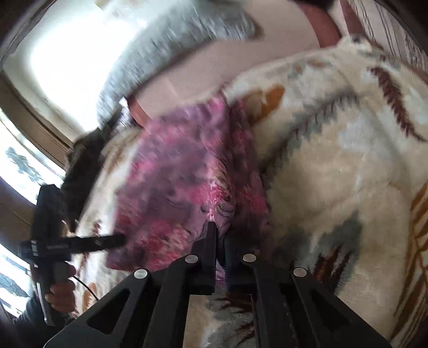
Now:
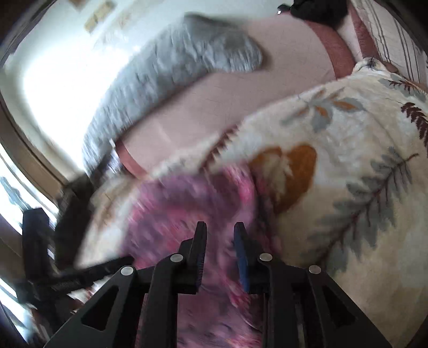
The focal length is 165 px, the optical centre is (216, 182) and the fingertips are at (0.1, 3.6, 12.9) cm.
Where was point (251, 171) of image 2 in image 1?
[238, 106]
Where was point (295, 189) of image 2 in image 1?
[266, 109]
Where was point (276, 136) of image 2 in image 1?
[260, 83]
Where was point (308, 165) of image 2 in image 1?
[278, 96]
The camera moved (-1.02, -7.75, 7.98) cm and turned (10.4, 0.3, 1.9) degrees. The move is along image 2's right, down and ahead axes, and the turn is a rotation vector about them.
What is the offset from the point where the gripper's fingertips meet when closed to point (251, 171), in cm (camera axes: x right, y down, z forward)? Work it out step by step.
Same point in image 1: (238, 106)
Lens distortion: too large to triangulate
Depth by eye ≈ 18.0 cm
Right of the camera = (x - centre x) × depth / focal length = (251 - 216) × 18.0 / 165 = 3.8 cm
Down from the camera = (y - centre y) × depth / focal length = (171 - 182) × 18.0 / 165 = -1.2 cm
Offset = (right, down, depth) - fingertips = (3.8, -1.2, 18.0) - (0.1, 3.6, 12.9) = (3.7, -4.8, 5.1) cm
Between the fingers? no
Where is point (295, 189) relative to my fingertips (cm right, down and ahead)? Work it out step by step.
Same point in image 1: (266, 109)
Lens distortion: too large to triangulate
Depth by eye ≈ 16.1 cm
Right of the camera ≈ 8.3 cm
Down from the camera ≈ 0.7 cm
Offset = (right, down, depth) - fingertips = (8.3, 0.7, 16.1) - (0.1, 3.6, 12.9) = (8.2, -2.9, 3.2) cm
Between the fingers? no
